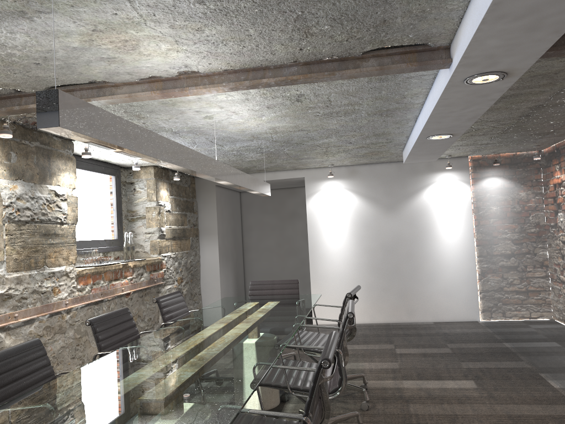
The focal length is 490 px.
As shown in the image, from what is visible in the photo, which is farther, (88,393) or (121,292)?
(121,292)

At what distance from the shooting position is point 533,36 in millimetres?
1960

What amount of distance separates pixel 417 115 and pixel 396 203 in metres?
2.79

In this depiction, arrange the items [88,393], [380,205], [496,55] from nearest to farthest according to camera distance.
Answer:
[88,393] → [496,55] → [380,205]

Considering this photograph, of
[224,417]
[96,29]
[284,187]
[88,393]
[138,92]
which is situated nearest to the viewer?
[224,417]

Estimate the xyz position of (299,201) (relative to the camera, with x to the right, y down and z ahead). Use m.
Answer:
(0.28, -0.18, 8.17)

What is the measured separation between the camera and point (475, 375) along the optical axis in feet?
13.5

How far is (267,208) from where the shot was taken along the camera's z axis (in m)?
8.26

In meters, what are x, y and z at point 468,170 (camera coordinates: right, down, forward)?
(2.44, -0.54, 6.42)

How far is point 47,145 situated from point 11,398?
2262mm

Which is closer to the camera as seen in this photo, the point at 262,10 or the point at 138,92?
the point at 262,10

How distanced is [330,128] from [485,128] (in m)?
1.55

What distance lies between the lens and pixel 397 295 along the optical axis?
21.4 feet

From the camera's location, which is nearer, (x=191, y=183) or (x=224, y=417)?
(x=224, y=417)

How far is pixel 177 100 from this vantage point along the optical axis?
10.2ft

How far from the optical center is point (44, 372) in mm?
2310

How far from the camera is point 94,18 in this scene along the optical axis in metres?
1.90

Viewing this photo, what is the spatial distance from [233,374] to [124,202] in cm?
409

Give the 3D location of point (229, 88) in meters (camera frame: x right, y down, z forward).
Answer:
(-0.28, -0.66, 2.59)

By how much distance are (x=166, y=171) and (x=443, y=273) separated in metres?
3.80

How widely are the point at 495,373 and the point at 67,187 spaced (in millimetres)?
3885

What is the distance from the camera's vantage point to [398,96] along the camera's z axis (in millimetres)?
3288

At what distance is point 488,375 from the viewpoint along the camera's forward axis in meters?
4.09
